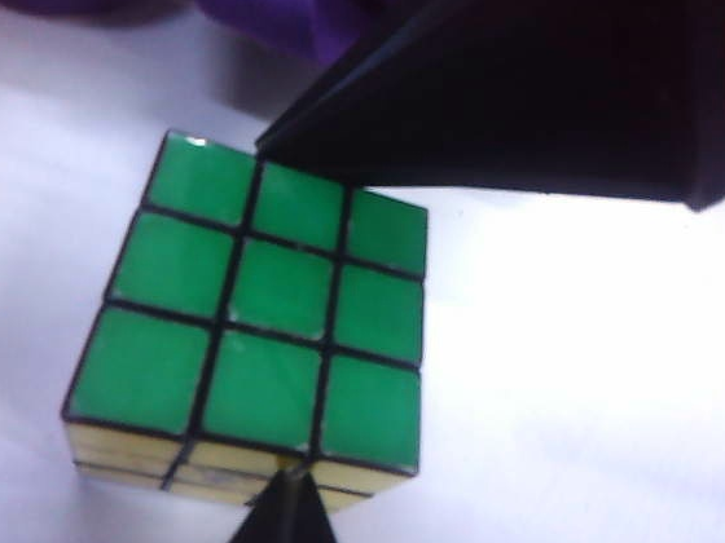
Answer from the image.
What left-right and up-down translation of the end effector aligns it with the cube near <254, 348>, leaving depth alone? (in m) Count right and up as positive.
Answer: -0.006, 0.018
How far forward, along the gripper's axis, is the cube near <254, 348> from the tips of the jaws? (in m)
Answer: 0.011
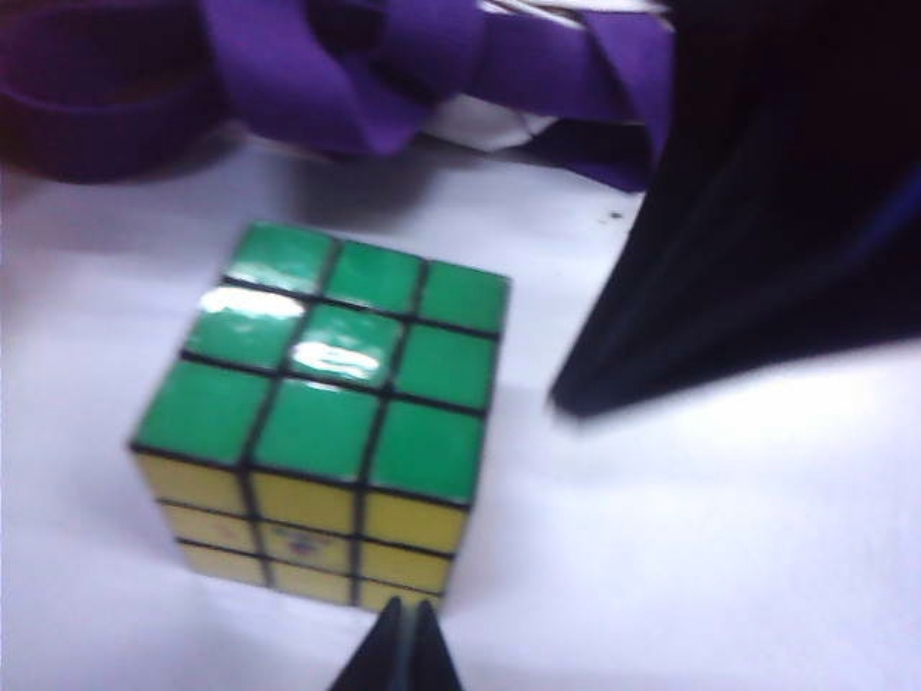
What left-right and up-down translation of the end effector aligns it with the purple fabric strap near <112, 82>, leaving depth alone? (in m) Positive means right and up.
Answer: -0.106, 0.052
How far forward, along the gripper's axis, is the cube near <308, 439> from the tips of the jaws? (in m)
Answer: 0.021
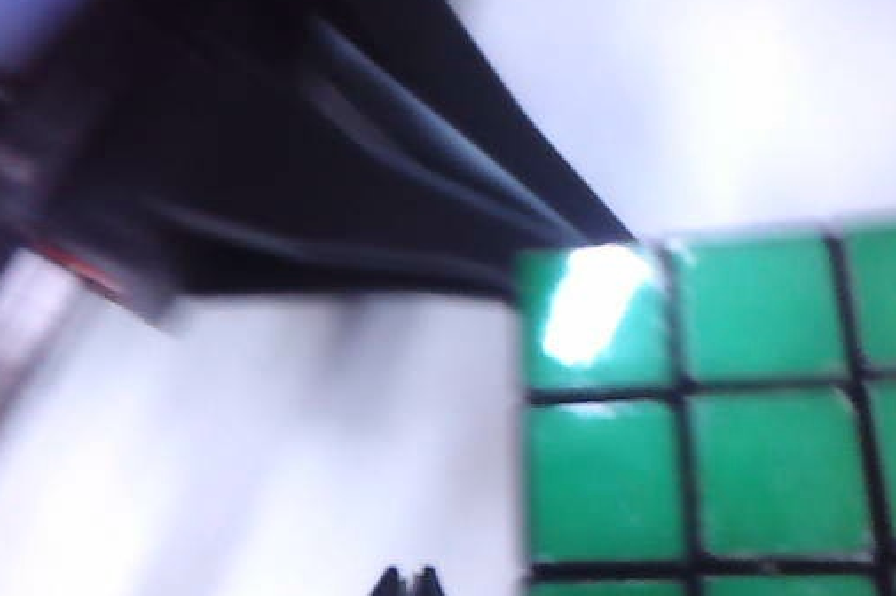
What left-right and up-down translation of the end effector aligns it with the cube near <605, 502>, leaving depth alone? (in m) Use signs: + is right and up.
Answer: 0.023, 0.011
